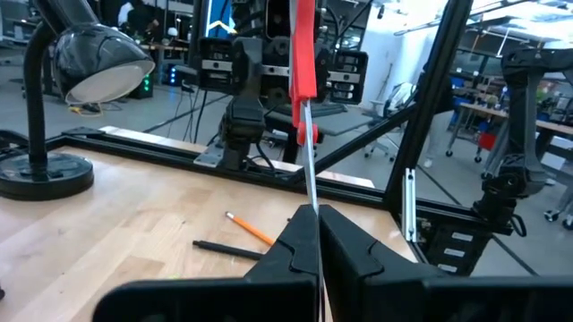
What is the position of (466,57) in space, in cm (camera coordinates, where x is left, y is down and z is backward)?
(-283.3, -170.3, -459.3)

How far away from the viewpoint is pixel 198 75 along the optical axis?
32.6 cm

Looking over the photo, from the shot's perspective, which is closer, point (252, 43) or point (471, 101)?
point (252, 43)

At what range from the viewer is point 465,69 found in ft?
15.195

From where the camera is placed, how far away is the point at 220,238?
0.433 meters

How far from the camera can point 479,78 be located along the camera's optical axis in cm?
460.2

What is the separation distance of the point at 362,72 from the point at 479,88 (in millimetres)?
5341

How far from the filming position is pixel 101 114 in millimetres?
3501

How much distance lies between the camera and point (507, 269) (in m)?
2.137

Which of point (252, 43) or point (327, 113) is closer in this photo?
point (252, 43)

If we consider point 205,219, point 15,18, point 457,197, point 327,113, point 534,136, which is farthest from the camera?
point 15,18

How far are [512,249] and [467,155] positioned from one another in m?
3.014

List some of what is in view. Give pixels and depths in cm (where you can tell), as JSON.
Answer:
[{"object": "thin blades", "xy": [307, 161]}, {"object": "red handle", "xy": [303, 45], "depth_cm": 11.3}]

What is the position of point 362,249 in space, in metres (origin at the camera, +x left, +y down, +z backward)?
(-0.018, 0.021, -0.070)

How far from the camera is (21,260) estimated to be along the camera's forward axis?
32.3 cm

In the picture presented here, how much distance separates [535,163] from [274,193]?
1.769 ft

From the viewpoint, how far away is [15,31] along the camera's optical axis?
414.3cm

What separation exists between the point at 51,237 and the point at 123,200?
0.117m
